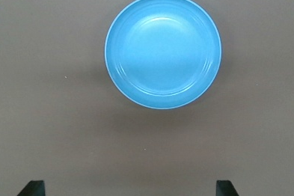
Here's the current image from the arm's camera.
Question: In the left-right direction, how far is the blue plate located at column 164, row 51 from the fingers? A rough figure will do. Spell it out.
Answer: Right thirty-five millimetres

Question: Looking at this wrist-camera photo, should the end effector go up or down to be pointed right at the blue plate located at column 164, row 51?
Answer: Up

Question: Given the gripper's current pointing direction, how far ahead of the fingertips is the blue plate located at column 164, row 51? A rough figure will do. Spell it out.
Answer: Three hundred fifty millimetres

